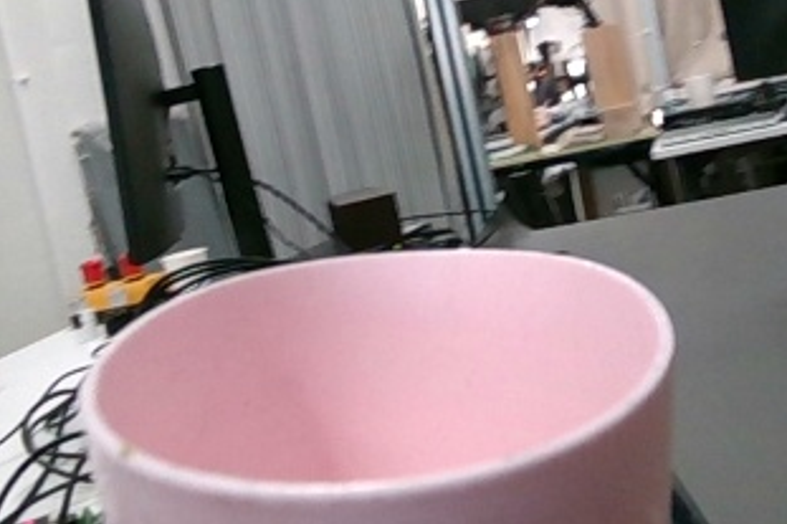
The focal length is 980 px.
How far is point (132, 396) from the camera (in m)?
0.120
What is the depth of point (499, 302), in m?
0.148
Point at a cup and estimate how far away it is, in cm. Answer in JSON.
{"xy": [383, 507], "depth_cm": 8.7}
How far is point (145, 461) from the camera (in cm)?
9.5
